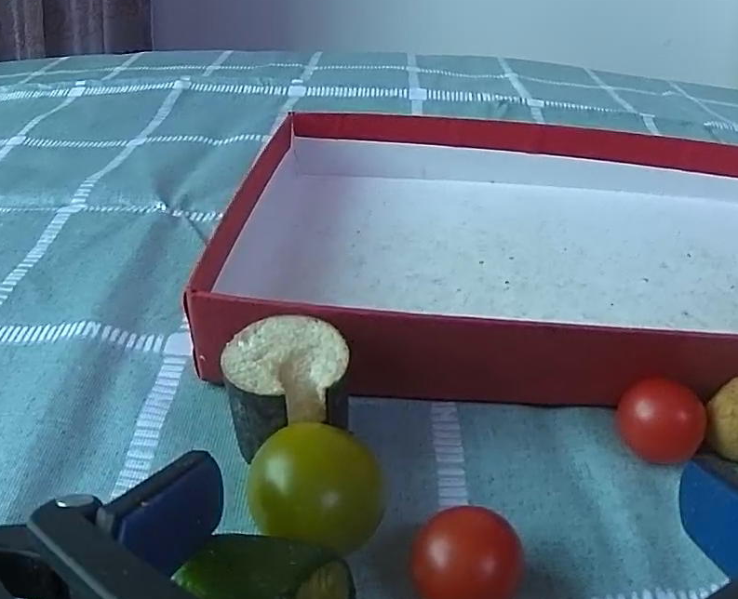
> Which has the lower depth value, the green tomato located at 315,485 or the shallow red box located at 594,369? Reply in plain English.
Closer: the green tomato
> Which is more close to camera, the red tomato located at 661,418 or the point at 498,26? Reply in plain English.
The red tomato located at 661,418 is nearer.
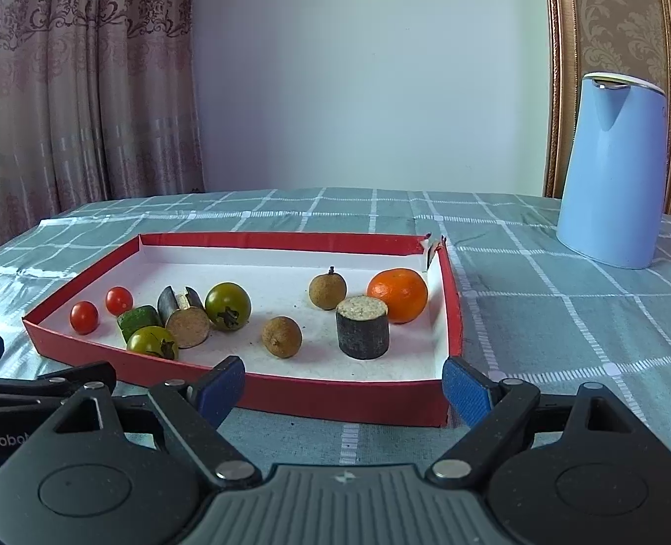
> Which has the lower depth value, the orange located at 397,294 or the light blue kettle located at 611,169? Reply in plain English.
Closer: the orange
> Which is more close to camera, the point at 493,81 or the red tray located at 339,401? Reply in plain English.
The red tray located at 339,401 is nearer.
